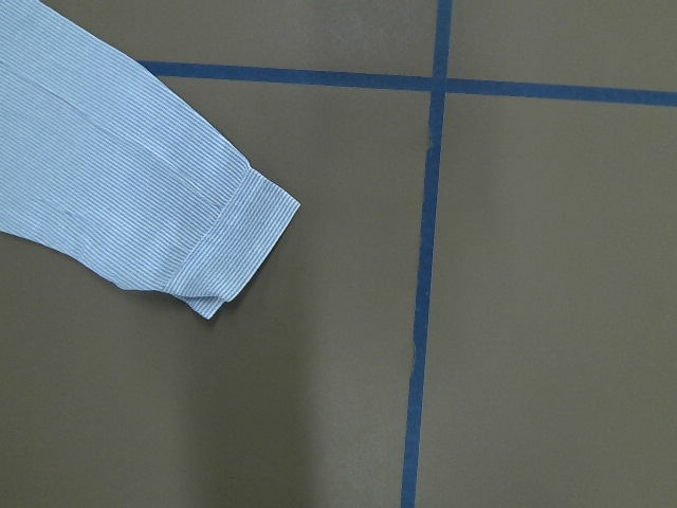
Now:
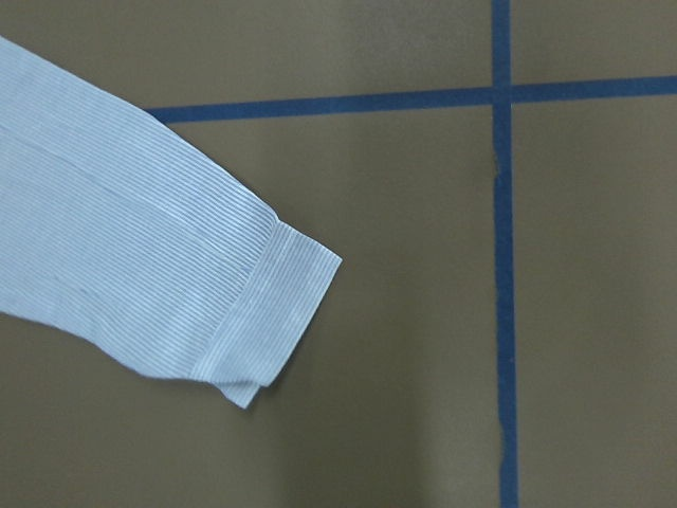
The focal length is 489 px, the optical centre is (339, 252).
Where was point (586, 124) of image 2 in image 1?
[499, 115]
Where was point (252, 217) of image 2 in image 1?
[227, 163]
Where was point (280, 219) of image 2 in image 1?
[251, 166]
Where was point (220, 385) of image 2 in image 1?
[189, 299]
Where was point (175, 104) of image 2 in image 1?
[166, 60]
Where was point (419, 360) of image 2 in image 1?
[356, 290]
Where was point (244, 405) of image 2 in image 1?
[209, 317]
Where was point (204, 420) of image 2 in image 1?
[171, 332]
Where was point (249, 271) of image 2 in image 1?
[221, 207]
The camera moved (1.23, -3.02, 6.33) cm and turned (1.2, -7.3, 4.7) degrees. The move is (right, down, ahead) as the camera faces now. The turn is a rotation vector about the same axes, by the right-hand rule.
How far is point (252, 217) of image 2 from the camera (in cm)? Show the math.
Same point in image 1: (227, 163)
Lens distortion: small
With the camera's turn undone = (227, 163) rotated by (-1.2, 7.3, -4.7) degrees = (285, 182)
Disparity in y = 182 - 217 = -35 px
Pixels from centre = 182 - 252 = -70 px
Depth = (focal length · move down - pixels from centre · move ahead) / disparity = (489 · (-3.02) - (-70) · 6.33) / (-35) = (-1476.78 - (-443.1)) / (-35) = -1033.68 / (-35) = 29.5 cm
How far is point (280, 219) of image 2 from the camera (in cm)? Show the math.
Same point in image 1: (251, 166)
Lens distortion: small
With the camera's turn undone = (251, 166) rotated by (-1.2, 7.3, -4.7) degrees = (308, 183)
Disparity in y = 183 - 219 = -36 px
Pixels from centre = 183 - 252 = -69 px
Depth = (focal length · move down - pixels from centre · move ahead) / disparity = (489 · (-3.02) - (-69) · 6.33) / (-36) = (-1476.78 - (-436.77)) / (-36) = -1040.01 / (-36) = 28.9 cm
